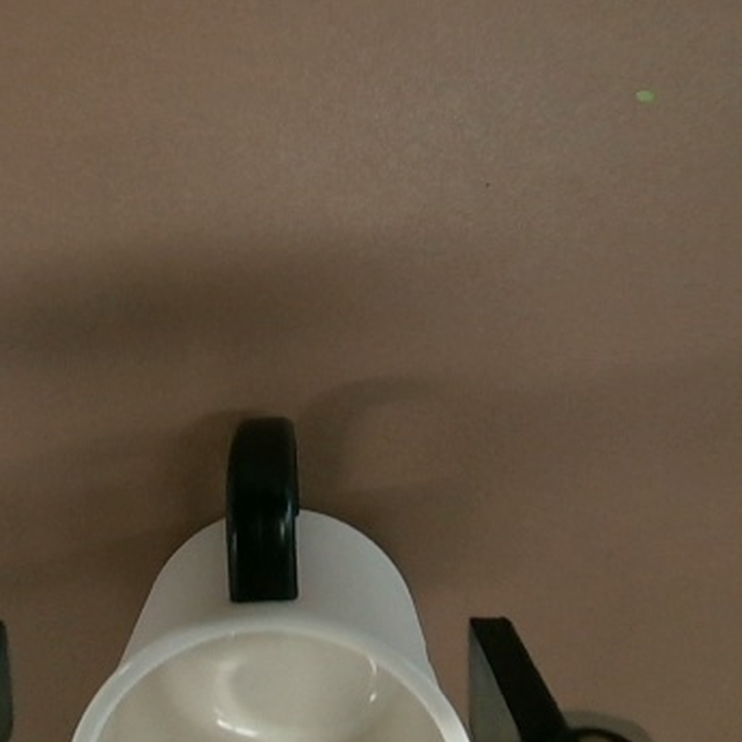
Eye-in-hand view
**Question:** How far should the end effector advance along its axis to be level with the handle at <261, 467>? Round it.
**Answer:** 4 centimeters.

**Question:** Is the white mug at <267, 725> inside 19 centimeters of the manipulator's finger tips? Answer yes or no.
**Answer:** Yes.

